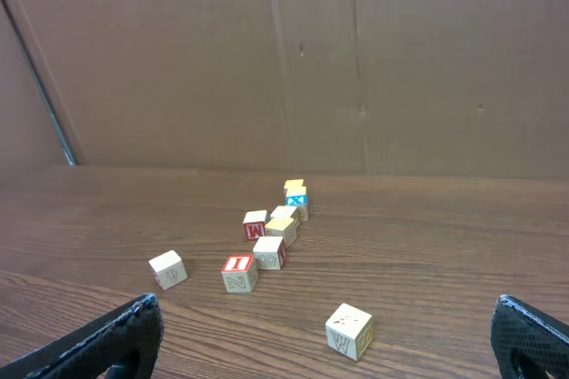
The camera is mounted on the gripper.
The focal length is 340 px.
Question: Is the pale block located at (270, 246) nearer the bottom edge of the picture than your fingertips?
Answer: No.

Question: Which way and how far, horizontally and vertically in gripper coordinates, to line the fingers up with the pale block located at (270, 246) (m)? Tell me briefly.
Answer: Move the gripper 0.067 metres left and 0.161 metres down.

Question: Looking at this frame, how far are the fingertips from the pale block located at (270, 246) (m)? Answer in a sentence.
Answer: The separation between the fingertips and the pale block located at (270, 246) measures 0.321 metres.

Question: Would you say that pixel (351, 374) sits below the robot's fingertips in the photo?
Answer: Yes.

